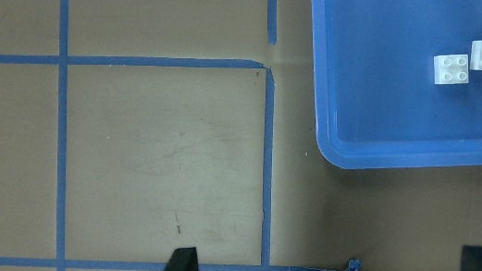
the block @ x=451, y=67 from fingertips, gripper axes: Right: 15.3 cm, up: 5.4 cm, forward: 32.1 cm.
